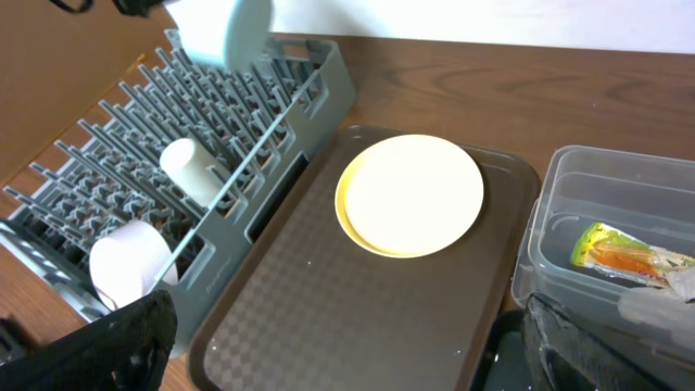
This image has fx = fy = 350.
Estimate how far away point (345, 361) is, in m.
0.368
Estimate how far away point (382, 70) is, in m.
0.630
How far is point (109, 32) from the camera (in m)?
0.851
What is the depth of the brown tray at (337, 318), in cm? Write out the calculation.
Actual size ~ 30.0 cm
Edge pixels: (259, 240), (494, 318)
Size in the image = sqrt((494 - 259)**2 + (318 - 240)**2) = 248 px
Distance = focal length * actual size / size in the image = 350 * 30.0 / 248 = 42.3 cm
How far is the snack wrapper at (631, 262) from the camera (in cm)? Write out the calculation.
Actual size ~ 3.8 cm
Edge pixels: (627, 278), (639, 240)
Size in the image = sqrt((639 - 627)**2 + (278 - 240)**2) = 40 px
Distance = focal length * actual size / size in the image = 350 * 3.8 / 40 = 33.2 cm
